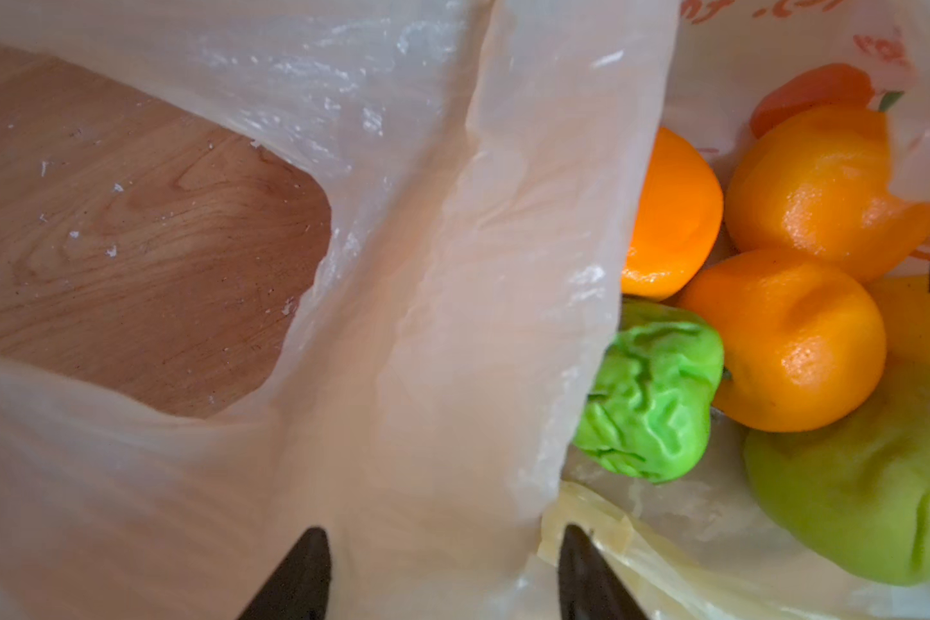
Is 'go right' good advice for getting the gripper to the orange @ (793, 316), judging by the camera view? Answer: yes
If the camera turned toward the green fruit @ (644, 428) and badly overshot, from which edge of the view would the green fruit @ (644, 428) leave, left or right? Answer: left
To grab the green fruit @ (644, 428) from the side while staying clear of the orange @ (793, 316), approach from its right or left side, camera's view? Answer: left
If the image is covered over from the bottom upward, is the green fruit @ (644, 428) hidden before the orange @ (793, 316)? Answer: yes
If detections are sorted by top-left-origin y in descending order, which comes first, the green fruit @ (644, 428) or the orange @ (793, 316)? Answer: the green fruit
